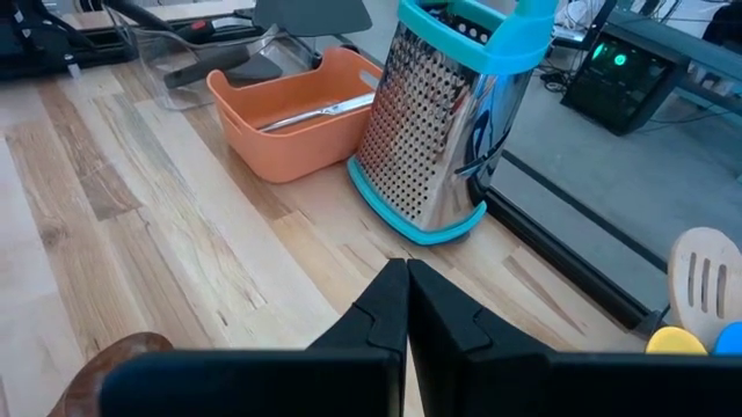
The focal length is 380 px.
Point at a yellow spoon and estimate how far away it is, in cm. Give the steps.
Location: (674, 341)
Opposite edges: (650, 339), (699, 341)
Span in the image = sqrt((699 - 650)^2 + (341 - 339)^2) = 49 px
Real span: about 3.1 cm
Depth = focal length * real span / span in the image = 380 * 3.1 / 49 = 24.0 cm
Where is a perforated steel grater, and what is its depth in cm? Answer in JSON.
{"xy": [467, 52], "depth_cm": 27.2}
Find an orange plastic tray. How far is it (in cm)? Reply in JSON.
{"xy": [284, 154], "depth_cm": 38.6}
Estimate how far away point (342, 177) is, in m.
0.455
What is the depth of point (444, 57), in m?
0.289
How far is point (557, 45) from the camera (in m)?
3.206
